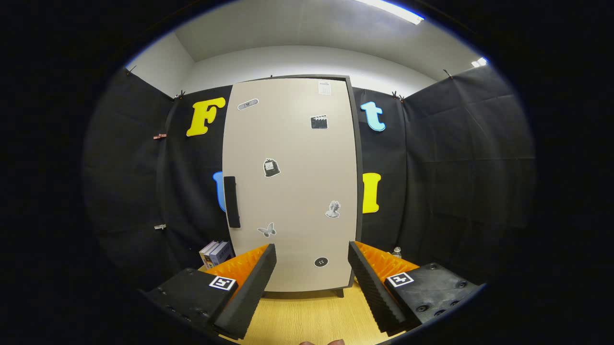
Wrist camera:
<question>Depth check: which is nearer the camera, pixel [200, 131] or pixel [341, 248]?</question>
<answer>Pixel [341, 248].</answer>
<question>Depth check: which is nearer the camera, pixel [271, 138] or pixel [191, 242]?</question>
<answer>Pixel [271, 138].</answer>
<question>Depth check: which is nearer the camera, pixel [285, 103] or pixel [377, 178]?</question>
<answer>Pixel [285, 103].</answer>
<question>What's the distance from my viewpoint to pixel [418, 123]?</question>
<answer>92 cm.</answer>
<question>how far is pixel [377, 178] from pixel [285, 103] in real life</question>
<answer>86 cm.</answer>
